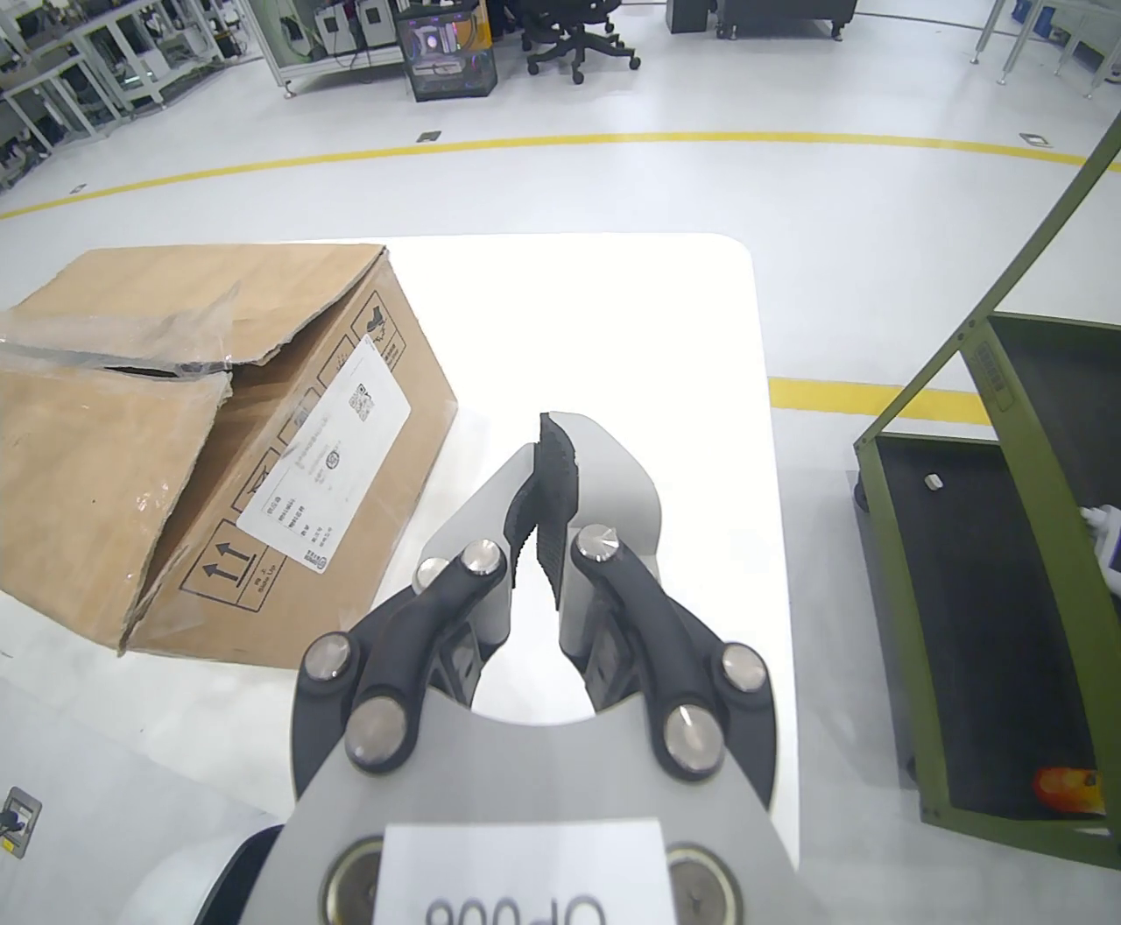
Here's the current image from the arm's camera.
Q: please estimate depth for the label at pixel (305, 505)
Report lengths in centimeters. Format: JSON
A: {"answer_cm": 23.1}
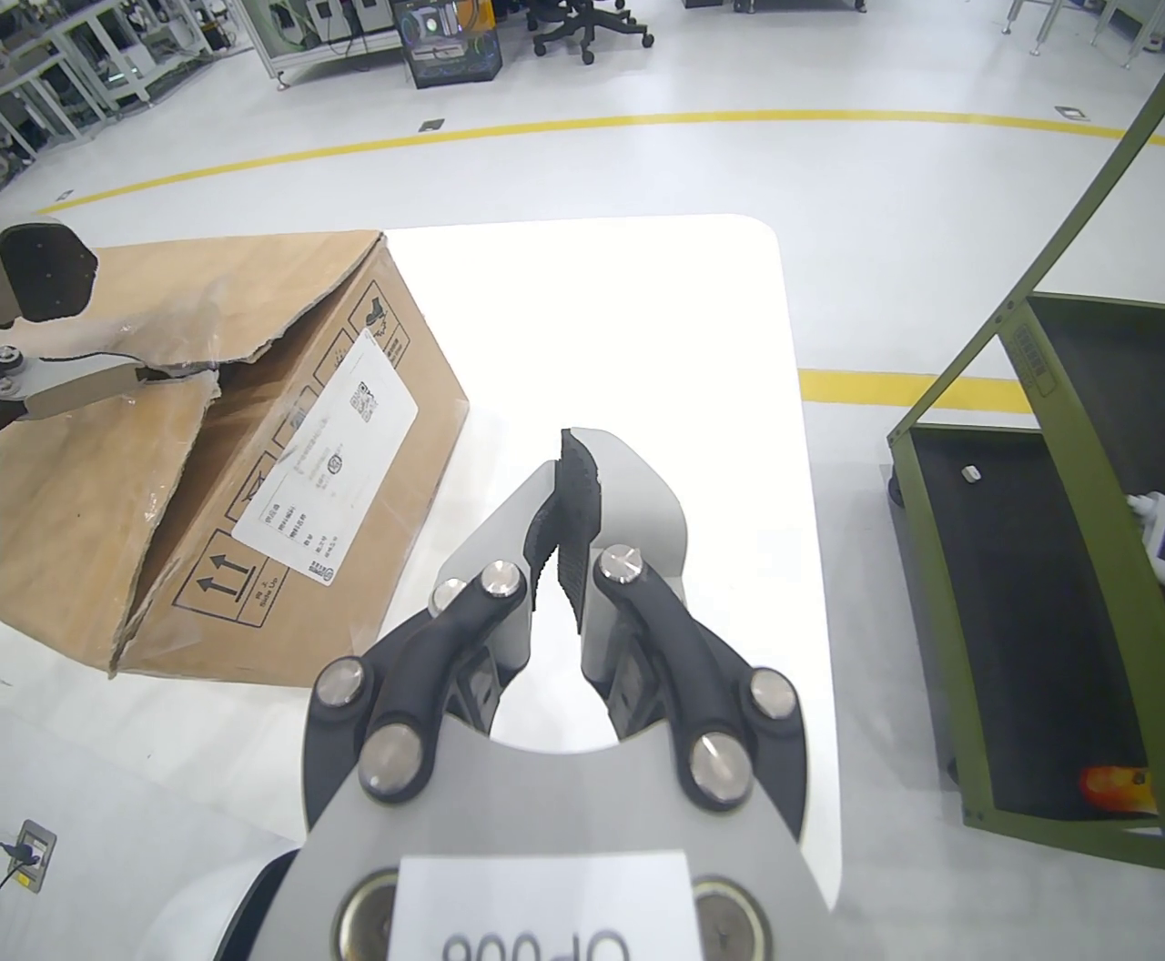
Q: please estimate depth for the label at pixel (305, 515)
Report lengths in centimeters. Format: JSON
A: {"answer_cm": 22.3}
